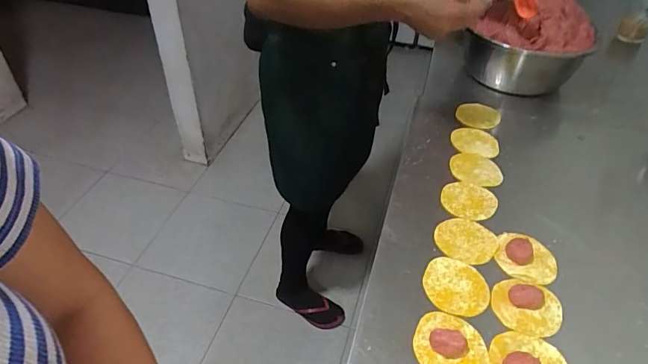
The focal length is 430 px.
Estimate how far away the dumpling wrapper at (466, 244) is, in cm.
61.8
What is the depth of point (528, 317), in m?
0.530
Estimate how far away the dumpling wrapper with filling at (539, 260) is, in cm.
59.3
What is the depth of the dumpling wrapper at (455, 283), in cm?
56.0
